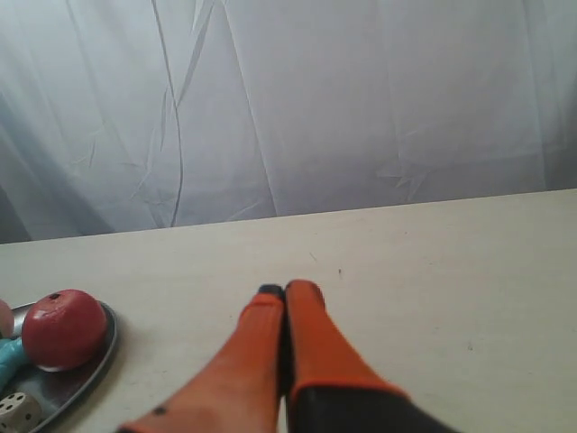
What's the range from the camera to the plate near column 108, row 337? No need to be exact. 50 cm
Give me the range from the camera to point column 201, row 255. No need to be exact. 66 cm
Compute the norm of the vector from the plate near column 108, row 337 to point column 436, row 68. No need to be exact. 60 cm
Which lies at the greater depth: point column 560, row 363 or point column 293, row 107? Point column 293, row 107
Say the depth of point column 430, row 151. No need to be exact. 76 cm
which is deeper point column 160, row 85 or point column 436, row 68 Point column 160, row 85
What distance is point column 367, row 166 from the camera at? No need to be exact. 80 cm
Point column 160, row 85 from point column 201, row 255, distance? No need to be exact. 35 cm
